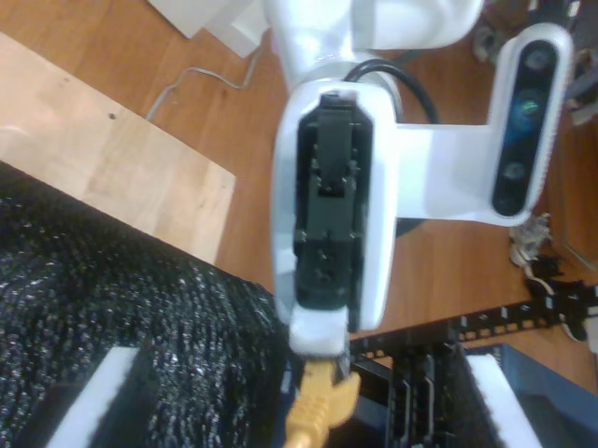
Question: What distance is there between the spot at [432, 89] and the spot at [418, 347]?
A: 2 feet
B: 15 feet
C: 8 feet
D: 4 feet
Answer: C: 8 feet

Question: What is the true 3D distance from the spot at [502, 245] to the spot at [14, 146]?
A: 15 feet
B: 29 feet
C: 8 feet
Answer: C: 8 feet

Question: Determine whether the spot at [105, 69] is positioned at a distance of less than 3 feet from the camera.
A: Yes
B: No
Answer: B: No

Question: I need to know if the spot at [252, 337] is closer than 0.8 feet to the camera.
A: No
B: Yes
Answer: A: No

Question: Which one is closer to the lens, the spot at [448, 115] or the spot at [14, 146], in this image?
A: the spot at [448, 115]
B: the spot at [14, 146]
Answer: B: the spot at [14, 146]

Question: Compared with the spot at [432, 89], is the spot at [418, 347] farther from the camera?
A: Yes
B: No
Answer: B: No

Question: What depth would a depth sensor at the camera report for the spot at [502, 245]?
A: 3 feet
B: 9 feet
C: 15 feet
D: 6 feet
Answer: B: 9 feet

